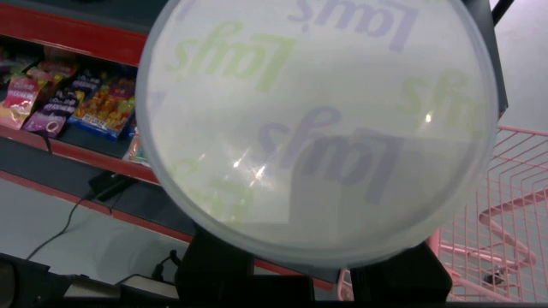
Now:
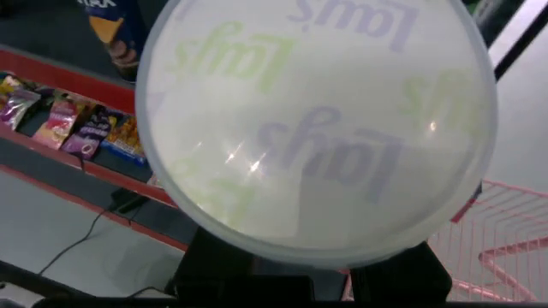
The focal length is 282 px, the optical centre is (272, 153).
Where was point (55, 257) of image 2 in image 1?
[31, 253]
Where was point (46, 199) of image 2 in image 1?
[18, 193]
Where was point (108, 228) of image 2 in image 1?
[87, 219]
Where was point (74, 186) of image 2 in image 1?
[46, 176]
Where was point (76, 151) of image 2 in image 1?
[40, 130]
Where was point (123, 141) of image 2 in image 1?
[93, 115]
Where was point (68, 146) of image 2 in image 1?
[31, 125]
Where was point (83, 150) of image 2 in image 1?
[48, 128]
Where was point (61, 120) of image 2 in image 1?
[20, 97]
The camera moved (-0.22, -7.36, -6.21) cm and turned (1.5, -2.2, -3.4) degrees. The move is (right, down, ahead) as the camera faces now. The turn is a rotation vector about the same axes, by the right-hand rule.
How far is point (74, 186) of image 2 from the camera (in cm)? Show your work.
Same point in image 1: (46, 176)
Lens distortion: small
With the camera's turn undone = (46, 176) rotated by (-1.5, 2.2, 3.4) degrees = (62, 170)
Shift in y = 170 - 186 = -16 px
Pixels from centre = 170 - 153 = 17 px
Depth = (focal length · move down - pixels from centre · move ahead) / shift = (282 · (-7.36) - 17 · (-6.21)) / (-16) = (-2075.52 - (-105.57)) / (-16) = -1969.95 / (-16) = 123.1 cm
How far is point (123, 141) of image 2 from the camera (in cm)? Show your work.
Same point in image 1: (93, 115)
Lens distortion: small
With the camera's turn undone = (93, 115) rotated by (-1.5, 2.2, 3.4) degrees = (111, 113)
Shift in y = 113 - 141 = -28 px
Pixels from centre = 113 - 153 = -40 px
Depth = (focal length · move down - pixels from centre · move ahead) / shift = (282 · (-7.36) - (-40) · (-6.21)) / (-28) = (-2075.52 - 248.4) / (-28) = -2323.92 / (-28) = 83.0 cm
